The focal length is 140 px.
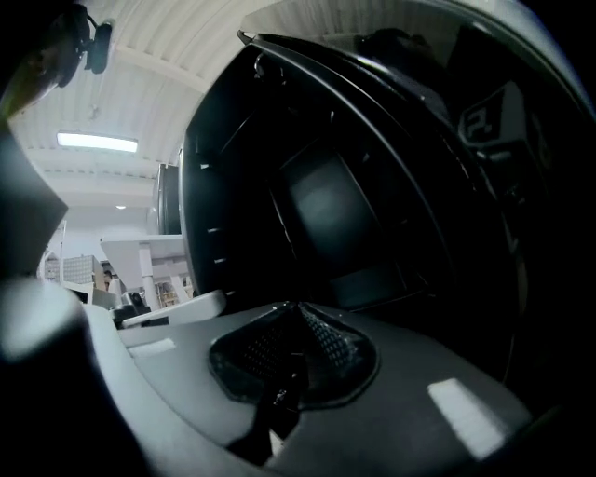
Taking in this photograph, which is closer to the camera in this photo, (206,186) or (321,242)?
(206,186)

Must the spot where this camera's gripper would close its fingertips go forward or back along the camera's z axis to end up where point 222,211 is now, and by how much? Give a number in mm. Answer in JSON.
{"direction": "forward", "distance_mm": 217}

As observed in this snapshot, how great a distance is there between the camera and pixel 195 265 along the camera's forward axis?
0.23m

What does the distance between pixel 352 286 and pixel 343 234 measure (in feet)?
0.49

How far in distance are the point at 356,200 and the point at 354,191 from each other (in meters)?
0.03

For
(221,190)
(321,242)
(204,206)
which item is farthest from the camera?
(321,242)

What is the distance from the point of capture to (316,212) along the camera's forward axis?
42.5 centimetres

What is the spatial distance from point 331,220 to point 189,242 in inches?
13.99

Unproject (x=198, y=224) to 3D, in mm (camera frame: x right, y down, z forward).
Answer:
(-214, -25, 263)

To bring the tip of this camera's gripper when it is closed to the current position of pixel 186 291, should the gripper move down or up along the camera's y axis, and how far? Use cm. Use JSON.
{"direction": "down", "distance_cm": 12.9}

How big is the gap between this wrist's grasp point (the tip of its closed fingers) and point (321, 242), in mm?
322

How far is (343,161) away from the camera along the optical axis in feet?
1.20

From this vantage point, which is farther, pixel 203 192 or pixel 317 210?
pixel 317 210

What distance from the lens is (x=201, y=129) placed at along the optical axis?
321 millimetres

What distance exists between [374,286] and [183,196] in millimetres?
514

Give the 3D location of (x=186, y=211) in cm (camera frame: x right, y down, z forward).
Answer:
(-23.9, -5.2, 25.1)

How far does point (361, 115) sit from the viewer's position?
0.223ft

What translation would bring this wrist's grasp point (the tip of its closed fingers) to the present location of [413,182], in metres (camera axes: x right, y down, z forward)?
(0.065, -0.080, -0.049)

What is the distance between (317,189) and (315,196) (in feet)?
0.07

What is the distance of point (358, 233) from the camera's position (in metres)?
0.36

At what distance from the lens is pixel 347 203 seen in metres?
0.37

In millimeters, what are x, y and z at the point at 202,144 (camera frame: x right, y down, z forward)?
(-296, -279, 337)

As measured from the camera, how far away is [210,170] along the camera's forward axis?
13.32 inches

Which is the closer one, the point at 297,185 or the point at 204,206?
the point at 204,206

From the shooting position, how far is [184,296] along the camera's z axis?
1.143ft

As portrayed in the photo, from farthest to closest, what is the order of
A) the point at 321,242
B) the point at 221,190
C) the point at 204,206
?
1. the point at 321,242
2. the point at 221,190
3. the point at 204,206

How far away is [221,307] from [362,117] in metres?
0.19
